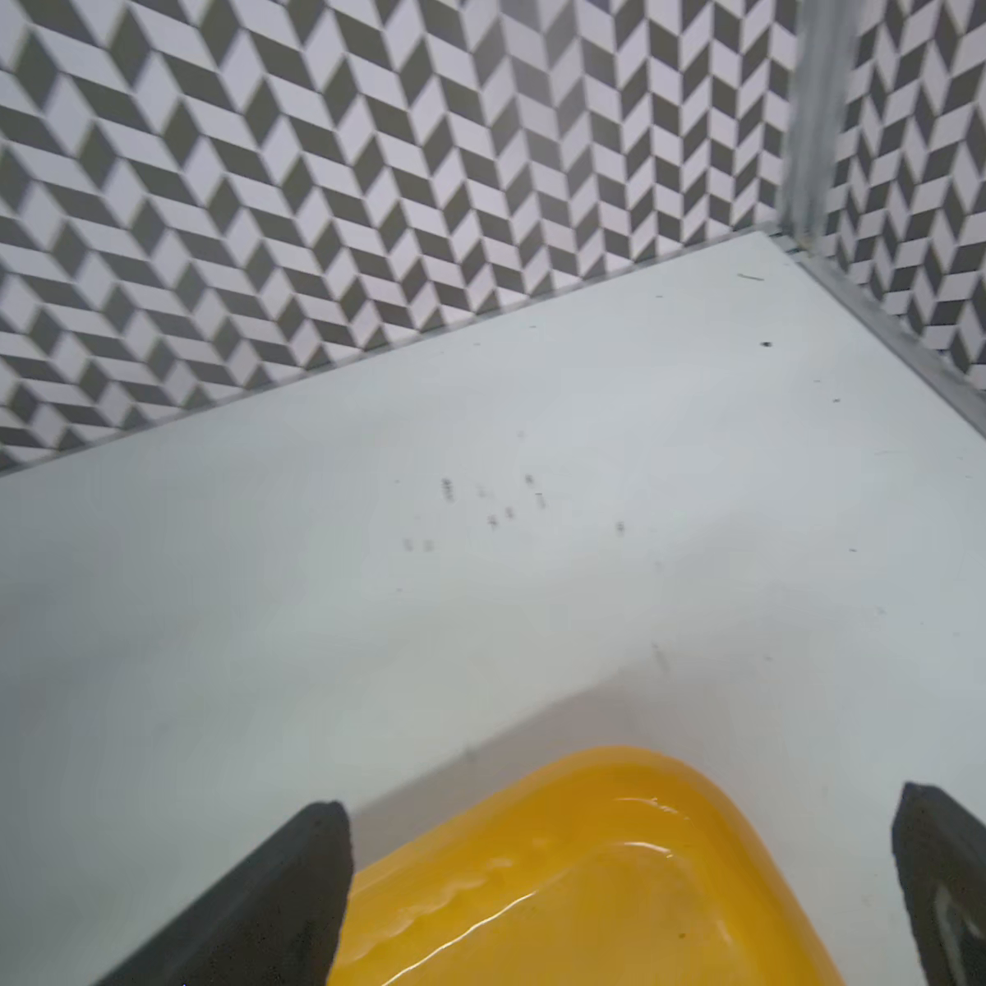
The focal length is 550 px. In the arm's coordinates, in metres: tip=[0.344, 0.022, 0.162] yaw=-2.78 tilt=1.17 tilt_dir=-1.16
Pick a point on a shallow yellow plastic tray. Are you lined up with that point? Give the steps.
Shallow yellow plastic tray: at (608, 874)
Going straight down, the gripper lands at: (632, 923)
Offset right in the picture ≈ -0.008 m
Offset up in the picture ≈ 0.015 m
Picture right, in the arm's axes = (cos(yaw), sin(yaw)) = (cos(-2.78), sin(-2.78)) = (-0.935, -0.354)
Picture up, in the arm's axes = (-sin(yaw), cos(yaw)) = (0.354, -0.935)
Move = offset right × picture right + offset up × picture up = -0.008 × (-0.935, -0.354) + 0.015 × (0.354, -0.935) = (0.013, -0.011) m
Target = tip + move = (0.344, 0.022) + (0.013, -0.011) = (0.357, 0.011) m
Distance to move = √(0.013² + (-0.011)²) = 0.017 m
Lined up (within 0.02 m)? 0.017 < 0.02, so yes
